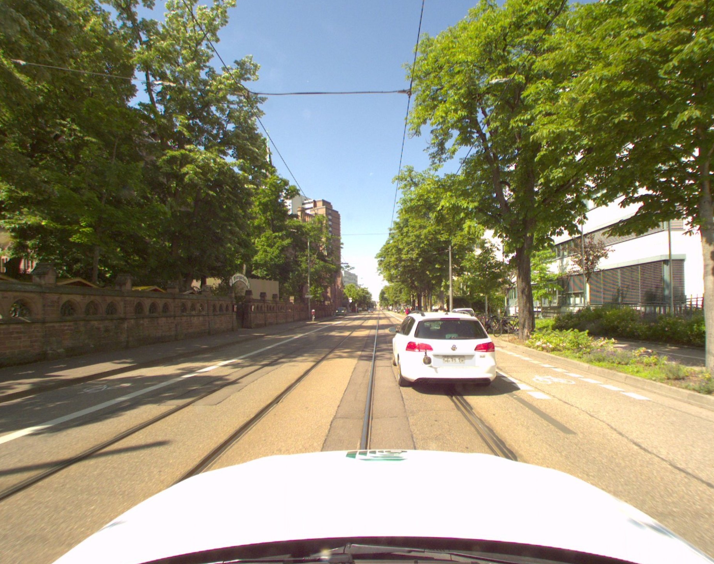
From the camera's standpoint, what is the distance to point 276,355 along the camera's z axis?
512 inches

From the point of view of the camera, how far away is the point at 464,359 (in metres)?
5.91

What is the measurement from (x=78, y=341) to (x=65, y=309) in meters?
1.07

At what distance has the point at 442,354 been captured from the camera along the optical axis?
20.6ft

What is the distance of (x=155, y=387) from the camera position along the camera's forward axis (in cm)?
798

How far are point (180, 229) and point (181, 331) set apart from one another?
286 inches

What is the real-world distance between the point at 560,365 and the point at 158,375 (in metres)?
10.6

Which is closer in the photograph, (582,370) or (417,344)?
(417,344)

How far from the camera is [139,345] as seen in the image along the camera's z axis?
1547 centimetres

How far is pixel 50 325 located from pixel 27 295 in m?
1.07

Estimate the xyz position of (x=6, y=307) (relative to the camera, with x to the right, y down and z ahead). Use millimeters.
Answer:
(-9225, 692, 10275)

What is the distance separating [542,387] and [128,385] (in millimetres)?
8735

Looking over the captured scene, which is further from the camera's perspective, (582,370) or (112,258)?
(112,258)

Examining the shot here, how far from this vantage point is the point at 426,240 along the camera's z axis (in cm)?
3413

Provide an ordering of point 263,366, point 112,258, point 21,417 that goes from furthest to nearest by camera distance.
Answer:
1. point 112,258
2. point 263,366
3. point 21,417

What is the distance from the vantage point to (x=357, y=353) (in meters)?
12.8

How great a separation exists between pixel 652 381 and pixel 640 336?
30.6 feet

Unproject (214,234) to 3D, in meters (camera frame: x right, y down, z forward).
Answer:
(-8.94, -2.92, 24.34)

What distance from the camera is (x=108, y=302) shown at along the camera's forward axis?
46.1 ft

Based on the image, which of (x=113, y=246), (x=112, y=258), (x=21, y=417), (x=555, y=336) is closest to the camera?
(x=21, y=417)

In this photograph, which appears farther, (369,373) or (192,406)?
(369,373)

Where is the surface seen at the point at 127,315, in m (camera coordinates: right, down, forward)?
(-8.87, 1.35, 14.93)

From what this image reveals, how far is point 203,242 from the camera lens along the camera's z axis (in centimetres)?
2353
